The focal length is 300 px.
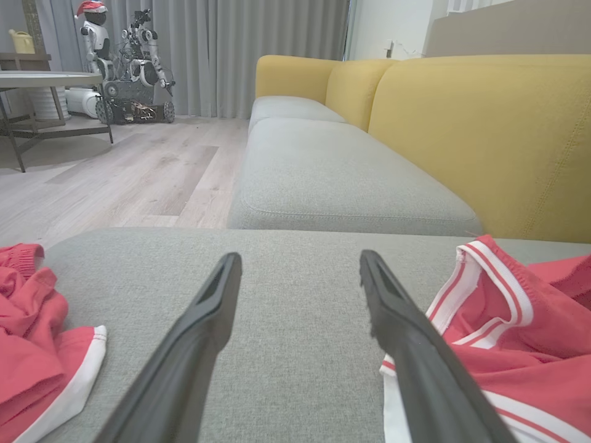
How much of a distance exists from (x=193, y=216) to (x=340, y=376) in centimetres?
114.8

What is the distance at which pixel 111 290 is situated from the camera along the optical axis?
30.2 cm

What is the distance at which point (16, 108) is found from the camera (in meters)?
2.51

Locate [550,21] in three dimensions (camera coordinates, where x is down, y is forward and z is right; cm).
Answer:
(-62.6, 90.5, 79.1)

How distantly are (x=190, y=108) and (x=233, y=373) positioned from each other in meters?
3.77

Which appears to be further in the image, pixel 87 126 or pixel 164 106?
pixel 164 106

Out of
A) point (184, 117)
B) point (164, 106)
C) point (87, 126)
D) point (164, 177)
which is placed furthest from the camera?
point (184, 117)

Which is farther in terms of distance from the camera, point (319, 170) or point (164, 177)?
point (164, 177)

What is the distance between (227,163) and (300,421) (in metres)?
1.93

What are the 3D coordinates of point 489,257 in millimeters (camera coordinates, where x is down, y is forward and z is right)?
(32, 258, 170)

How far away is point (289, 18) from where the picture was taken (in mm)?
3229

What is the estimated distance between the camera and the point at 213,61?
333.7cm

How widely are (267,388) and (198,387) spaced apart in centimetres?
16.7

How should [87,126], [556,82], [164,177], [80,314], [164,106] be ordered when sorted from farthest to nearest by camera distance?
1. [164,106]
2. [87,126]
3. [164,177]
4. [556,82]
5. [80,314]

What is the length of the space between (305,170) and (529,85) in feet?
1.68

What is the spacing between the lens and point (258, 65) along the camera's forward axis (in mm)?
2700

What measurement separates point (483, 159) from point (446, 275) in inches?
20.16

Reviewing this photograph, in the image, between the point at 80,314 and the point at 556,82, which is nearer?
the point at 80,314

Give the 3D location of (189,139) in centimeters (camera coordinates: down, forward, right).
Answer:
(-67.6, 250.5, -86.8)

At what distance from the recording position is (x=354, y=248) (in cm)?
41.0

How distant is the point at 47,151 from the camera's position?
1.91 meters

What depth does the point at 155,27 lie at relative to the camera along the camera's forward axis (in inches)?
123.62

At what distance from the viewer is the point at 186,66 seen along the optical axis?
3.33 metres
